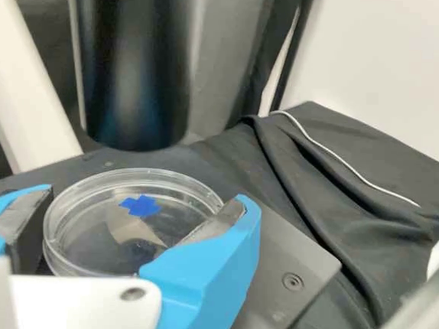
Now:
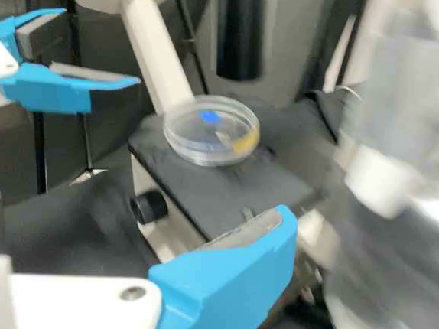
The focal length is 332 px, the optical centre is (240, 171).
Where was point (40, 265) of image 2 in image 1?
out of view
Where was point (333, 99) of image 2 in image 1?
[272, 127]
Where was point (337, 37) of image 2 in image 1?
[274, 56]
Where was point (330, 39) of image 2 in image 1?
[266, 57]
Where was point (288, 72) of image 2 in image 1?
[221, 90]
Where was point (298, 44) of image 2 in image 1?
[232, 60]
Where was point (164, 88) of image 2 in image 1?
[20, 129]
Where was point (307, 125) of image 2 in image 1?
[245, 157]
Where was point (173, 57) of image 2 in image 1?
[40, 78]
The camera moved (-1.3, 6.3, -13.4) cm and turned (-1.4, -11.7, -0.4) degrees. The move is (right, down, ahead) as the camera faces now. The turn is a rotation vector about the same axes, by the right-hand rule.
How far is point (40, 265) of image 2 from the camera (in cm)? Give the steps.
Match in image 1: out of view, so can't triangulate
Depth ≈ 38.6 cm
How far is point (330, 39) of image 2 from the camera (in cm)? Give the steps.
Match in image 1: (266, 57)
Lens distortion: small
With the camera's turn undone = (266, 57) rotated by (1.4, 11.7, 0.4) degrees = (338, 44)
Parallax in x = 338 − 330 = 8 px, too small to triangulate
Depth ≈ 93.0 cm
